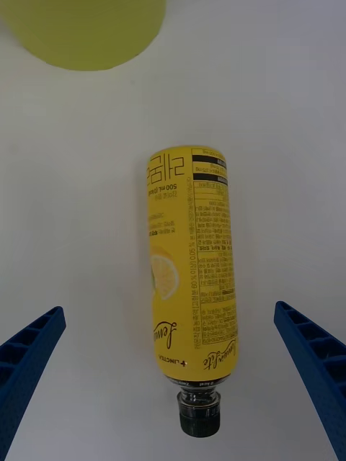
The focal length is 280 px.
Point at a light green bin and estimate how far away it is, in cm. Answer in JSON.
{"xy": [86, 32], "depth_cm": 22.3}
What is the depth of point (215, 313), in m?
0.190
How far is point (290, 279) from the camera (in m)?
0.249
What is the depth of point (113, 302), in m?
0.243
